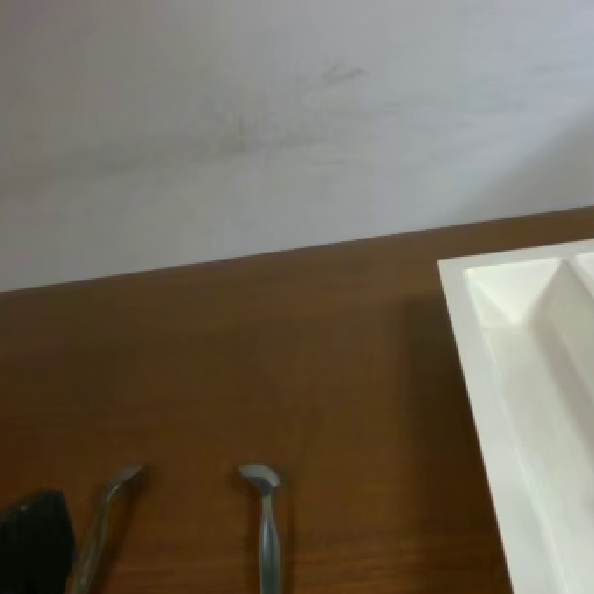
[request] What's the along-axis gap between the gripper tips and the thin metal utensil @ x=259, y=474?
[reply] 187 millimetres
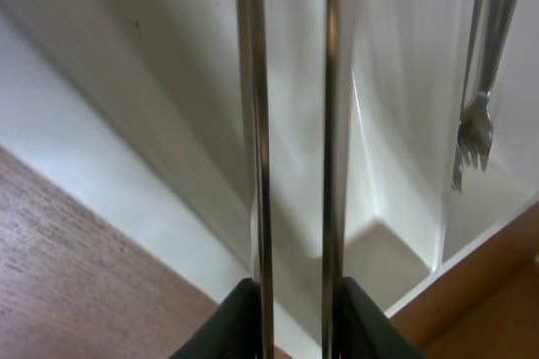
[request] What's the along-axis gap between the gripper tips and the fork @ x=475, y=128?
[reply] 138 millimetres
